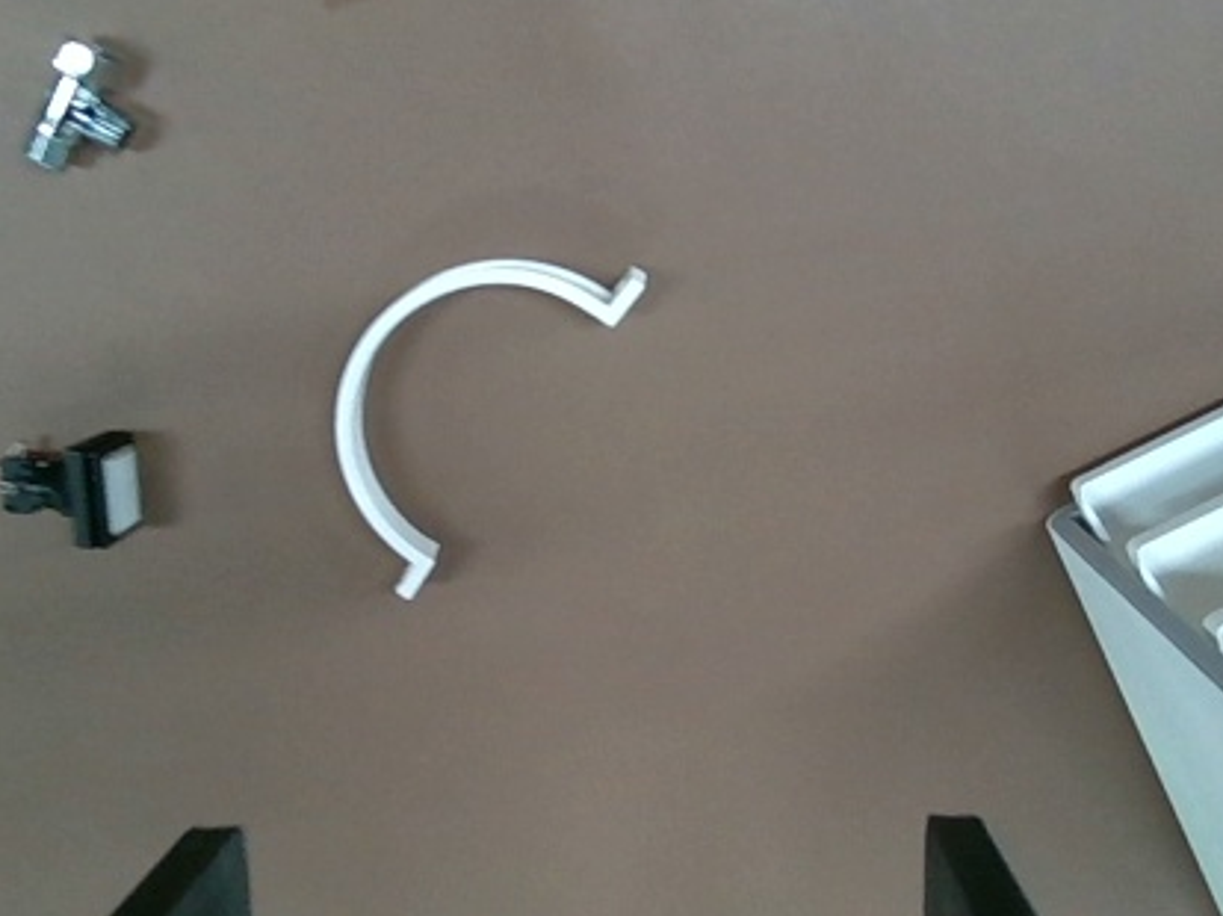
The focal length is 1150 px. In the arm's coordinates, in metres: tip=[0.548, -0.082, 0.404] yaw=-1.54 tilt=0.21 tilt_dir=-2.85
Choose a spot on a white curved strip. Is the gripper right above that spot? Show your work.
White curved strip: at (353, 412)
Spot straight below the gripper: (595, 311)
Error right in the picture ≈ -0.119 m
Error up in the picture ≈ -0.047 m
Picture right, in the arm's axes = (cos(yaw), sin(yaw)) = (cos(-1.54), sin(-1.54)) = (0.031, -1.000)
Picture up, in the arm's axes = (-sin(yaw), cos(yaw)) = (1.000, 0.031)
Move = error right × picture right + error up × picture up = -0.119 × (0.031, -1.000) + (-0.047) × (1.000, 0.031) = (-0.051, 0.118) m
Goal = tip + move = (0.548, -0.082) + (-0.051, 0.118) = (0.497, 0.036) m
Distance to move = √((-0.051)² + 0.118²) = 0.129 m
Lined up (within 0.02 m)? 0.129 ≥ 0.02, so no
